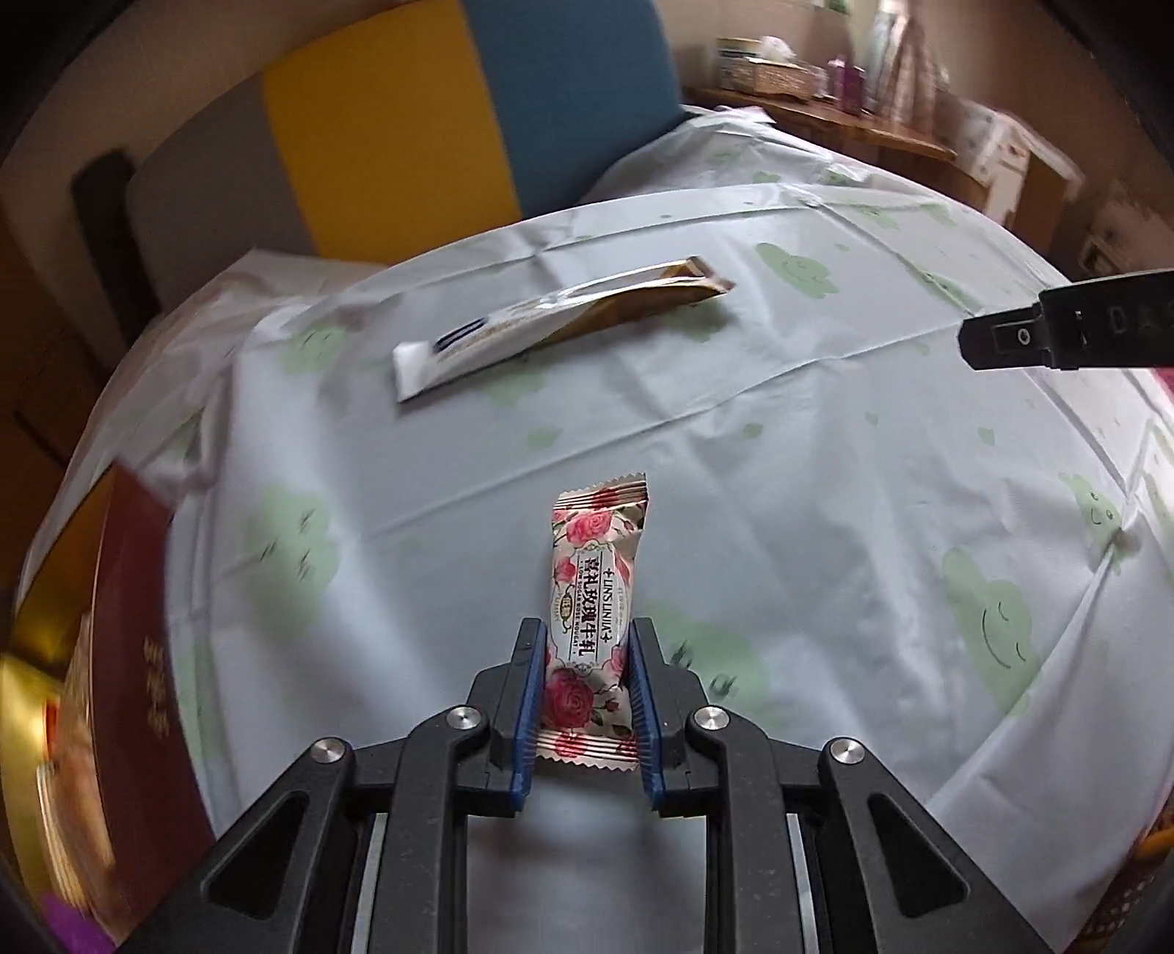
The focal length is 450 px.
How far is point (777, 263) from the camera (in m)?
0.233
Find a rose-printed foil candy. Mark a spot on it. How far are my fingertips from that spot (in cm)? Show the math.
Where the fingertips would meet: at (582, 630), depth ≈ 13.1 cm
Rose-printed foil candy: at (596, 525), depth ≈ 12.9 cm
Forward = object depth − fingertip depth = 12.9 − 13.1 = -0.2 cm
Right of the fingertips ≈ 0.4 cm
Down from the fingertips ≈ -3.1 cm
Straight-line distance = √(forward² + right² + down²) = √((-0.2)² + 0.4² + (-3.1)²) = 3.1 cm
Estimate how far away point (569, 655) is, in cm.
10.6
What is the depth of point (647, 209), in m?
0.285
